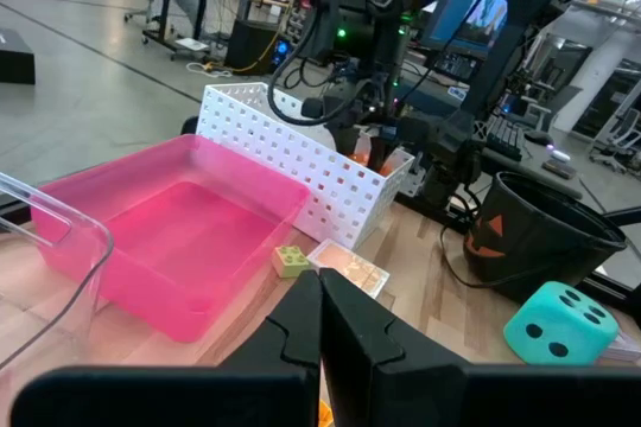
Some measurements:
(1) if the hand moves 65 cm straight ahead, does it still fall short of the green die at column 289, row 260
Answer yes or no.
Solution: No
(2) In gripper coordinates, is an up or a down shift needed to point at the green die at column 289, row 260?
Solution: Down
